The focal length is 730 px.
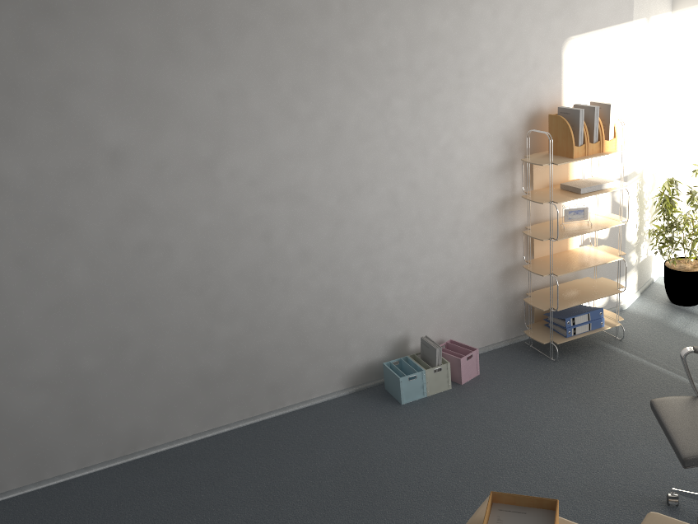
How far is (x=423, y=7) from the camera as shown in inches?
172

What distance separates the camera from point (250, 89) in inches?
161

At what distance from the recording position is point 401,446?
4.25 m

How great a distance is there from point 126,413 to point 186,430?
393 mm

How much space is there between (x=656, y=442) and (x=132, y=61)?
3.50 m

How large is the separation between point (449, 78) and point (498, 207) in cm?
96

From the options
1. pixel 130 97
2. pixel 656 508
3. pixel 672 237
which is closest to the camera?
pixel 656 508

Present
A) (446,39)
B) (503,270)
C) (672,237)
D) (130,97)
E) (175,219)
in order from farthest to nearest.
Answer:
(672,237) → (503,270) → (446,39) → (175,219) → (130,97)

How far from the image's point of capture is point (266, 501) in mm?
3889

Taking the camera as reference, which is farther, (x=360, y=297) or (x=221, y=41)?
(x=360, y=297)

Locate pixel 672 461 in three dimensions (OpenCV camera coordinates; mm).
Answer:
(1724, 1063, 3864)

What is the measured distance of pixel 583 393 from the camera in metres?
4.59

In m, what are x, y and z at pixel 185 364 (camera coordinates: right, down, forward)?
(-0.98, 0.62, 4.38)

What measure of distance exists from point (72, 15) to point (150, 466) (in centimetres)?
253

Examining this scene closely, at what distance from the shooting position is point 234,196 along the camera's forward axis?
422 cm

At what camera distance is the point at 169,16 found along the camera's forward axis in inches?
150

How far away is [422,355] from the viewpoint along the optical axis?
16.0ft

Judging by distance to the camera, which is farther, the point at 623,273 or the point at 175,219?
the point at 623,273

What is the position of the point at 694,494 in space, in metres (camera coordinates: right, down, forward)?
(1.65, 1.11, 3.47)

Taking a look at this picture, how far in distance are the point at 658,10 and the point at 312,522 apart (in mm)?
4306

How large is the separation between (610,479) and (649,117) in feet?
9.77

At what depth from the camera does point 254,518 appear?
3.77m

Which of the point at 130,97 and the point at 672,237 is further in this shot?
the point at 672,237
